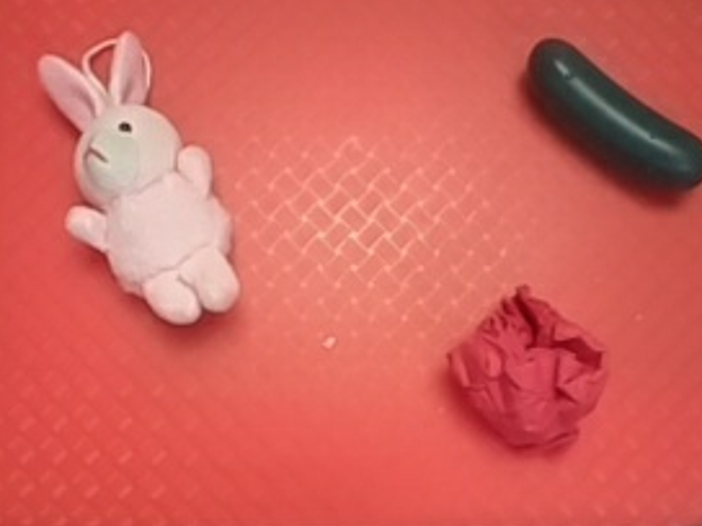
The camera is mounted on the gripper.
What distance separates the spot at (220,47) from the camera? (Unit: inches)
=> About 12.6 inches.
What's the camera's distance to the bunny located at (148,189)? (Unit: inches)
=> About 10.9 inches.
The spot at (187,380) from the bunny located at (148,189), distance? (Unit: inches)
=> About 2.6 inches.
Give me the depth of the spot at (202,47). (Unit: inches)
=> About 12.6 inches.
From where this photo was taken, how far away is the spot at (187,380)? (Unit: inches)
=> About 11.6 inches.
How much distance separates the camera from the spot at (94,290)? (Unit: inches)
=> About 11.8 inches.
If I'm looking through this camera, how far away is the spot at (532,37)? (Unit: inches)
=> About 12.7 inches.
